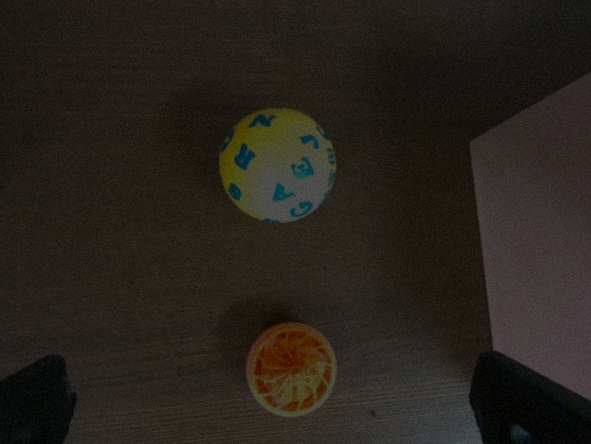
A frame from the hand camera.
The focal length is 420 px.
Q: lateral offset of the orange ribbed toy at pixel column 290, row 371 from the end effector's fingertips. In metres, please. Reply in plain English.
The left/right displacement of the orange ribbed toy at pixel column 290, row 371 relative to the tool tip is 0.008 m right.
